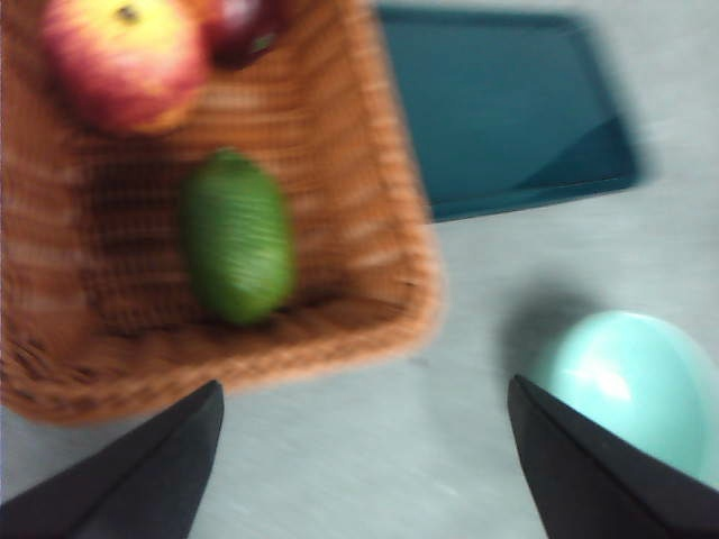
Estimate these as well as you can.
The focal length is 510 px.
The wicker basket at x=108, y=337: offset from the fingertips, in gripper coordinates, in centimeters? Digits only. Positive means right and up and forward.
[-12.7, -4.6, 11.6]
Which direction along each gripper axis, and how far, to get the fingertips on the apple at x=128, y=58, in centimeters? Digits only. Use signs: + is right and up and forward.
[-10.0, 7.9, 12.5]
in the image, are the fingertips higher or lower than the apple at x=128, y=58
lower
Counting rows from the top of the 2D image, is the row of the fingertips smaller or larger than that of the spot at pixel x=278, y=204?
larger
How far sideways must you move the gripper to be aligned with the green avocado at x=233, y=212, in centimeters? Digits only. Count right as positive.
-6.4
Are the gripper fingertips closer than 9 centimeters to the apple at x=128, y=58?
no
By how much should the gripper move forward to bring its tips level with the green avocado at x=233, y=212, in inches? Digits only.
5.1
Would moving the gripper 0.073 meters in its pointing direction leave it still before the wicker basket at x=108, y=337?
yes
